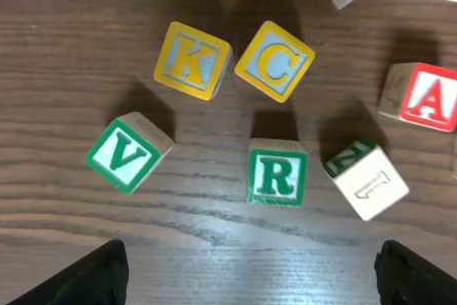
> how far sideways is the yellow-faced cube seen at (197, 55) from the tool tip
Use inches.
Left: 1.0 in
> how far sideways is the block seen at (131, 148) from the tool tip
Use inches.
Left: 2.3 in
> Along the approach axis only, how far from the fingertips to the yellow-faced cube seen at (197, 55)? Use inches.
About 3.5 in
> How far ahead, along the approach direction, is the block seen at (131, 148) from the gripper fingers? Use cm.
About 7.9 cm
